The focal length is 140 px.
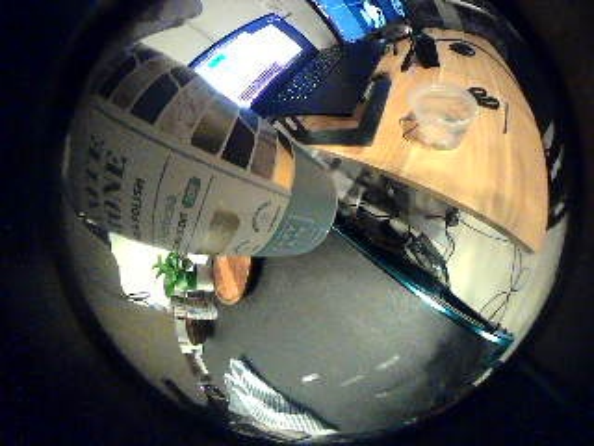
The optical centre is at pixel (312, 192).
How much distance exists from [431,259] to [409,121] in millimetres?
774

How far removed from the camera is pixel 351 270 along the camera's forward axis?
0.190 m

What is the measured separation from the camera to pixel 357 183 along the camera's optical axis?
1057 mm

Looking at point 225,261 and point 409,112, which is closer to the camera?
point 409,112

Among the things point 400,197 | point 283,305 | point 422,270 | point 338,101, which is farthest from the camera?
point 422,270

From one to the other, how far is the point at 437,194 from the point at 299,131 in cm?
38.2

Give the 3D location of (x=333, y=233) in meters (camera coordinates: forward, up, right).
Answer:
(0.237, -0.079, 0.030)

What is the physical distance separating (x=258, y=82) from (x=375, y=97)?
12.58 inches

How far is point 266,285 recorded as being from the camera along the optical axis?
0.864 ft

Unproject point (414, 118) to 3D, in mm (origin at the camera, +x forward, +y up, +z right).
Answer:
(242, 153, 215)

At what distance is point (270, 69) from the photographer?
29.5 centimetres

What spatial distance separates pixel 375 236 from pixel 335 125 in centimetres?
79.8

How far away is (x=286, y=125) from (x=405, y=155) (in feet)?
1.015

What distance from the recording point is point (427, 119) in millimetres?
150

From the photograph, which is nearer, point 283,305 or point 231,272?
point 283,305

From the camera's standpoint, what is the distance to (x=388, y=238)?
82.2cm

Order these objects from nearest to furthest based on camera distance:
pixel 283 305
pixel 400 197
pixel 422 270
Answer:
1. pixel 283 305
2. pixel 400 197
3. pixel 422 270

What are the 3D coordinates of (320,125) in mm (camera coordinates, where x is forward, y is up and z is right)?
(426, 202, 14)

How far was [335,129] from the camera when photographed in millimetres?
369

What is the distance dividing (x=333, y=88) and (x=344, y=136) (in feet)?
0.439

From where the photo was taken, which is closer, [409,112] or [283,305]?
[283,305]

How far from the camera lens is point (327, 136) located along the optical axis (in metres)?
0.369

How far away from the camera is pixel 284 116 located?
241 millimetres
